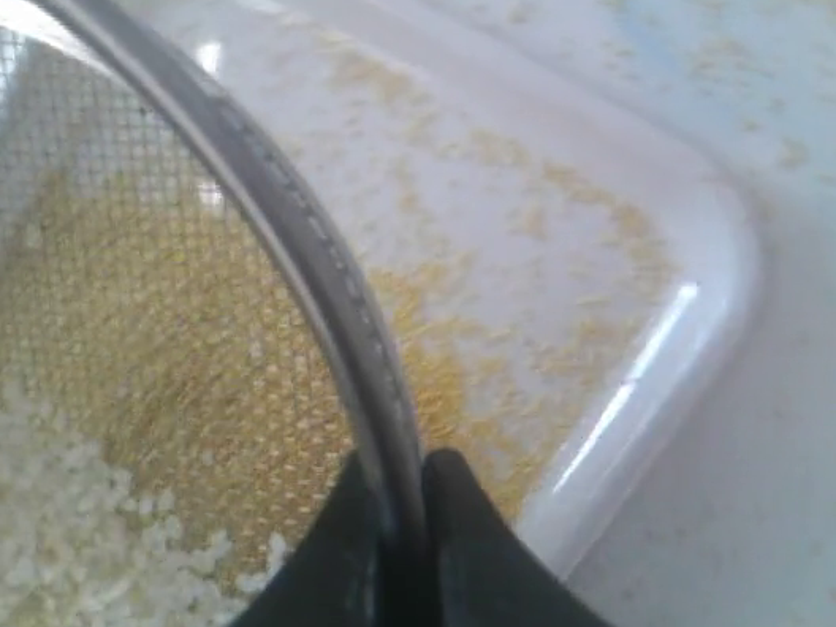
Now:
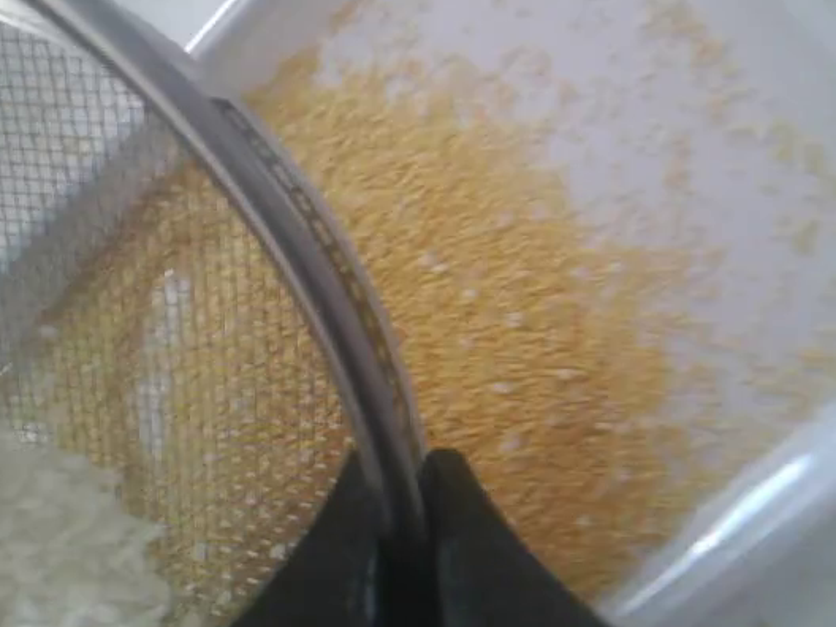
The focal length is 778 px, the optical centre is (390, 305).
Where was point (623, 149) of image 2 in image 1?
[364, 184]
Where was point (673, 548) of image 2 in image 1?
hidden
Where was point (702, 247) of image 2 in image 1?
[460, 255]
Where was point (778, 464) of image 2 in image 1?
[586, 437]
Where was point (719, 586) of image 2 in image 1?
[568, 568]
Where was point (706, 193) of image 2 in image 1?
[450, 205]
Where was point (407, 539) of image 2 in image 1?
on the gripper
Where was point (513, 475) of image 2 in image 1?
hidden
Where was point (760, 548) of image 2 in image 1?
[593, 521]
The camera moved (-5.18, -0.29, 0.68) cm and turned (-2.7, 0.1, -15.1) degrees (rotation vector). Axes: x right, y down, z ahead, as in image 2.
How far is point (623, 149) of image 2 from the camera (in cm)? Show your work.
In image 1: (364, 184)
Lens distortion: small
With the camera's turn undone = (364, 184) rotated by (2.7, -0.1, 15.1) degrees = (400, 144)
Parallax in x = 400 − 623 = -223 px
Pixels from centre = 400 − 390 = 10 px
Depth = (focal length × move right − pixels from centre × move ahead) / parallax = (778 × (-5.18) − 10 × 0.68) / (-223) = (-4030.04 − 6.8) / (-223) = -4036.84 / (-223) = 18.1 cm
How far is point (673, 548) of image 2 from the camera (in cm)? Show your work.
In image 1: hidden, so can't triangulate
Estimated depth ≈ 18.8 cm
